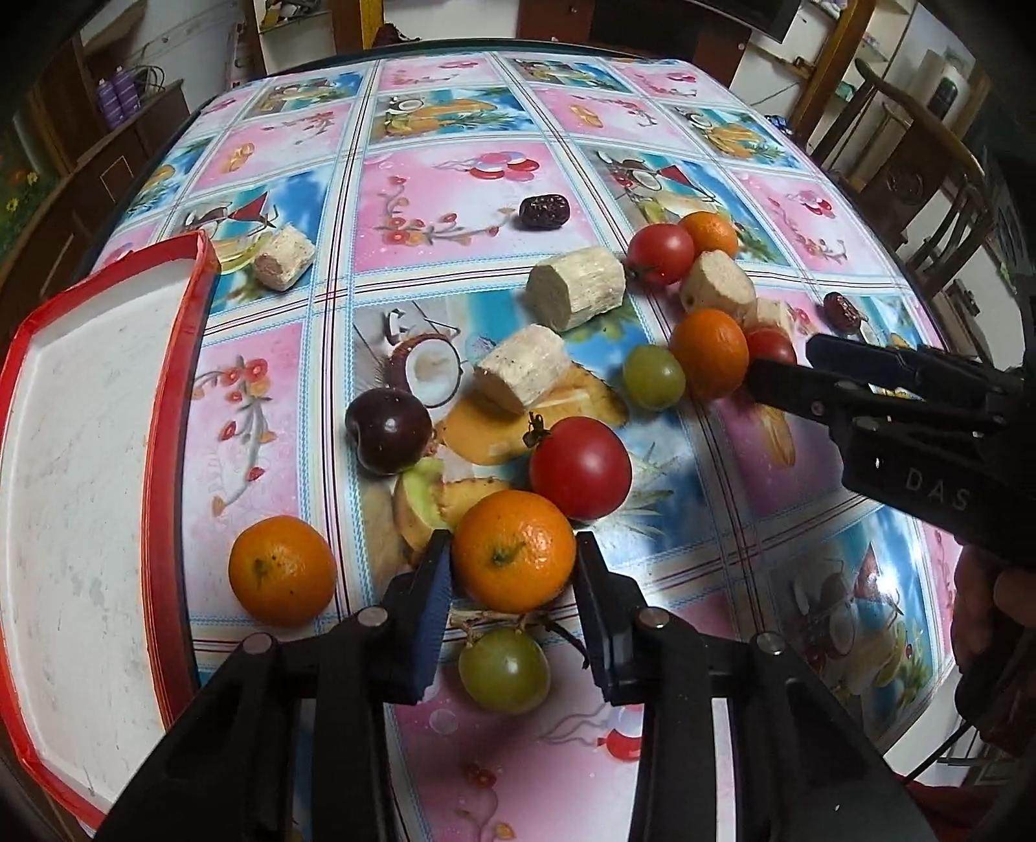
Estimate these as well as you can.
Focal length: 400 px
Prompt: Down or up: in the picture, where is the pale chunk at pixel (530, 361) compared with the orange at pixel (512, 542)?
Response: up

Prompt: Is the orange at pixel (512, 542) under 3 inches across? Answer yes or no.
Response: yes

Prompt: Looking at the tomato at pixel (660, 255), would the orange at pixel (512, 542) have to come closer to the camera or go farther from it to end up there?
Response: farther

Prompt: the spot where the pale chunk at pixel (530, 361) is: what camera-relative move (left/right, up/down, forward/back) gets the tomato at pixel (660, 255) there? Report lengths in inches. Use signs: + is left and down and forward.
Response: [2.3, 2.2, -1.1]

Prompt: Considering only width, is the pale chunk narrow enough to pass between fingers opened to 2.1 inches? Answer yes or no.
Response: yes

